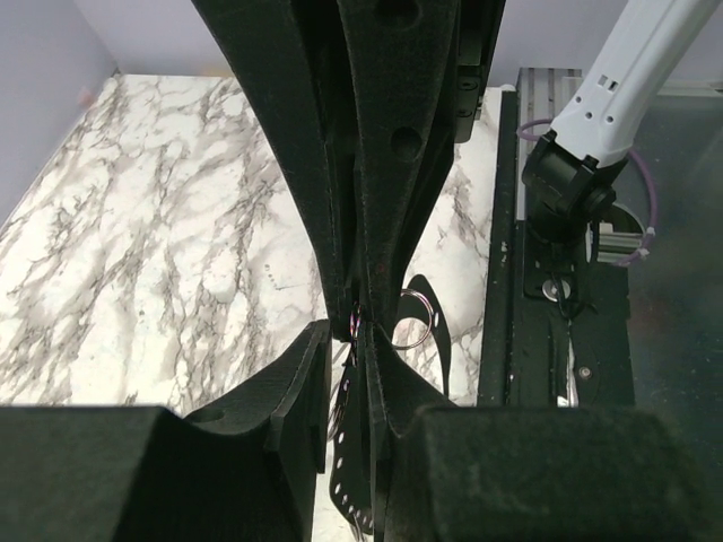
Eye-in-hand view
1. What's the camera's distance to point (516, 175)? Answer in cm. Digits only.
60.1
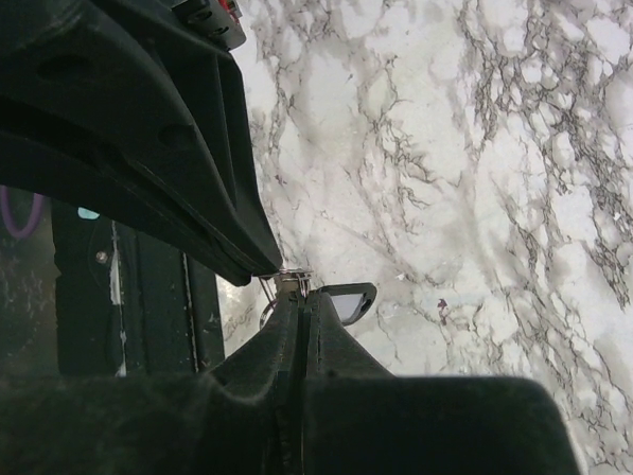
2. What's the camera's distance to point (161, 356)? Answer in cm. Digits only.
39.0
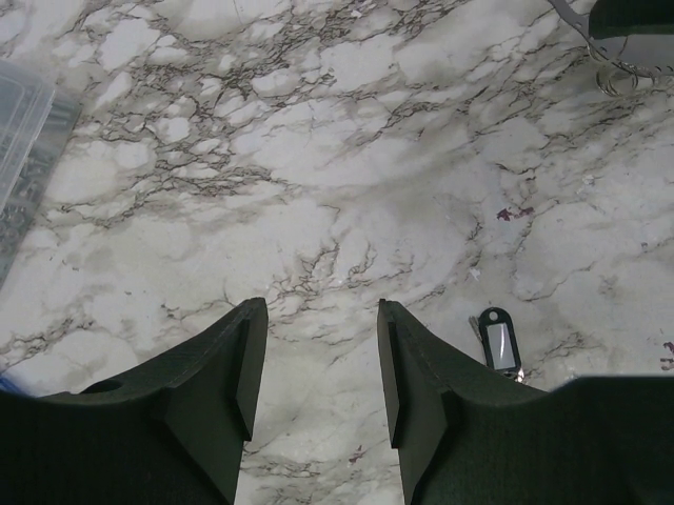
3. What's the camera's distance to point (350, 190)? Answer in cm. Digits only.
31.1
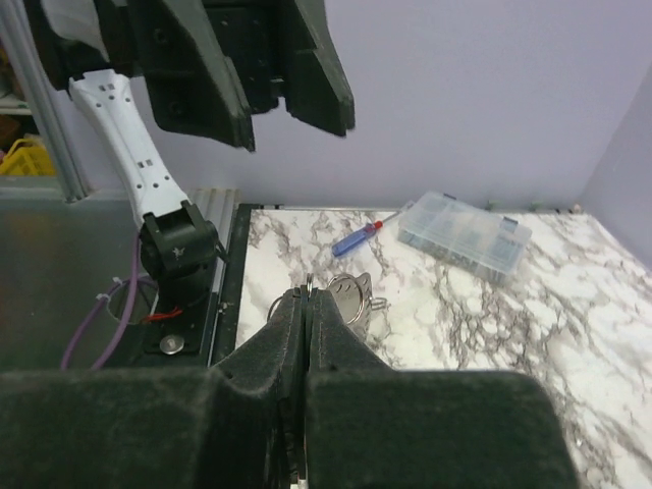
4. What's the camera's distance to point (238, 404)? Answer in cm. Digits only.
4.2
